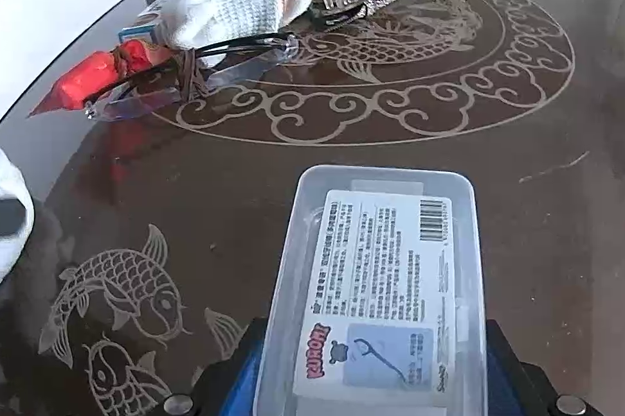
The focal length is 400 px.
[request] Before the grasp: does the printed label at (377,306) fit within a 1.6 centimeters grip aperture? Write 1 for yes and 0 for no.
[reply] 0
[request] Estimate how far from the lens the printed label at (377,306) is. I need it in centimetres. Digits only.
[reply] 10.0
